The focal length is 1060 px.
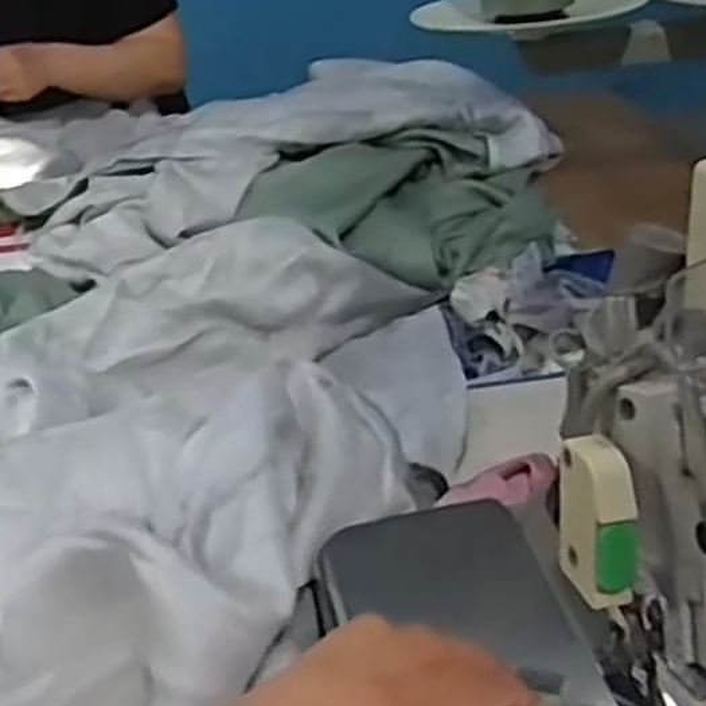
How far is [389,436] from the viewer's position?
58.1 centimetres

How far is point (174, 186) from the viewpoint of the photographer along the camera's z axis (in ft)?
3.21

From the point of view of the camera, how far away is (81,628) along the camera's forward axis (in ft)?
1.47

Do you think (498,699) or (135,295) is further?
(135,295)

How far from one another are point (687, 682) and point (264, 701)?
14.0cm

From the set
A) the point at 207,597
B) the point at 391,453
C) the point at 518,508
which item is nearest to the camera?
the point at 207,597

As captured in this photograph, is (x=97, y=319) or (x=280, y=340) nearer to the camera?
(x=97, y=319)

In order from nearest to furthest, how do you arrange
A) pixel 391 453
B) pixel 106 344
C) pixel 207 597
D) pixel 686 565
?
pixel 686 565
pixel 207 597
pixel 391 453
pixel 106 344

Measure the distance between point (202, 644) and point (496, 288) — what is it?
56.0 cm

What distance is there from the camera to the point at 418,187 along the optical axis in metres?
1.03

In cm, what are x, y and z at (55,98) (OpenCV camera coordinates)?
(-42.1, -36.1, 148.0)

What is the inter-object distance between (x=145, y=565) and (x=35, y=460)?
14.4cm

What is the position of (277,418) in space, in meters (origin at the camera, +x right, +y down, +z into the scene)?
(-0.036, 0.031, 0.522)

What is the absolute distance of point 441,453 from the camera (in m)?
0.68

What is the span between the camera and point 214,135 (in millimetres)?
1056

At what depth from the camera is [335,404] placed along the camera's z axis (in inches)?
22.51

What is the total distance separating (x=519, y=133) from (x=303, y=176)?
228mm

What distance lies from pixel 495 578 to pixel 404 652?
11.8 centimetres

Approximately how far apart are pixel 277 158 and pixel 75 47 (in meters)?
0.47

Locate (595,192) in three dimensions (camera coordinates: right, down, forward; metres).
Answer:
(0.257, -0.170, 1.104)

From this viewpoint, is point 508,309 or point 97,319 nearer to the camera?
point 97,319

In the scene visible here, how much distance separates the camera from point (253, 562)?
454 mm

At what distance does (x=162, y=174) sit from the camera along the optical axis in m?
0.98
